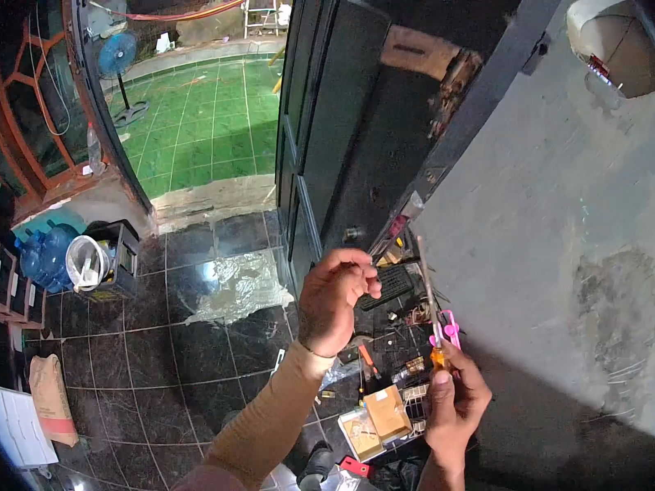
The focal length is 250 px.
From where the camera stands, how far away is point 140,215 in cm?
114.8

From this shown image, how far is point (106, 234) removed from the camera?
1.638m

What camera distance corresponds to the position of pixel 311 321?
9.84 inches

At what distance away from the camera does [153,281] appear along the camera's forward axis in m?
1.145

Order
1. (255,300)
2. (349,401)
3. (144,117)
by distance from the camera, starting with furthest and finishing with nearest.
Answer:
(144,117) → (255,300) → (349,401)

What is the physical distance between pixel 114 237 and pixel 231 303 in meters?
1.386

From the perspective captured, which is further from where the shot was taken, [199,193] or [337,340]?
[199,193]

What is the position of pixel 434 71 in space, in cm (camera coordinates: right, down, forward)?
(7.4, -12.3, 13.5)

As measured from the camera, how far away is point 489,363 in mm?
1009

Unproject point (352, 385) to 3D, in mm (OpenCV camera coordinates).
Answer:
(114, 667, 1071)

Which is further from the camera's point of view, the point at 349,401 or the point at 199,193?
the point at 199,193

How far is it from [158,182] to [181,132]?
1.844 feet

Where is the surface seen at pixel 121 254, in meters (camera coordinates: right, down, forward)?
(-1.074, 0.044, 0.984)

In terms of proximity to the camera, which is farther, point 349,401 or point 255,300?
point 255,300

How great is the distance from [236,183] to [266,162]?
11.43 inches

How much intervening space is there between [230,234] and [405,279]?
3.412ft

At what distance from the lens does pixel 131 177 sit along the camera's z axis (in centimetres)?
95.4

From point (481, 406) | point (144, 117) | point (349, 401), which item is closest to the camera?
point (481, 406)

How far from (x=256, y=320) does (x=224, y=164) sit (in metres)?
1.104

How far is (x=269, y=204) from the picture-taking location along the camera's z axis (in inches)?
58.42

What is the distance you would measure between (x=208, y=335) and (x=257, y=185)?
0.953 meters

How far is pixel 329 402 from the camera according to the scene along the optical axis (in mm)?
1023

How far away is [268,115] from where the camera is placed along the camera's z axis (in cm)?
189.3
